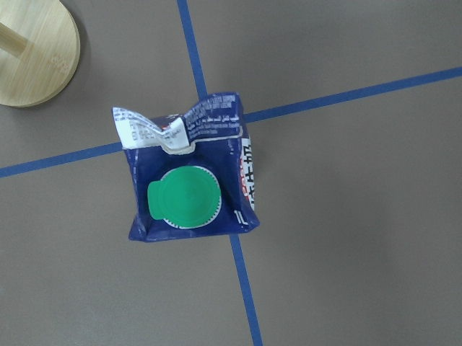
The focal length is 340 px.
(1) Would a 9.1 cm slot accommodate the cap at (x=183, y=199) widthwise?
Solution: yes
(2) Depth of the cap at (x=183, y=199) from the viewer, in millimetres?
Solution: 168 mm
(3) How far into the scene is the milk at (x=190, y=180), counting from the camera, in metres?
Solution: 0.169 m
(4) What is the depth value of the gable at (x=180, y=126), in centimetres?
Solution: 16.2 cm
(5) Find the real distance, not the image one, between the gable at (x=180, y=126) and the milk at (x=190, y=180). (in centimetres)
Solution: 2.7 cm
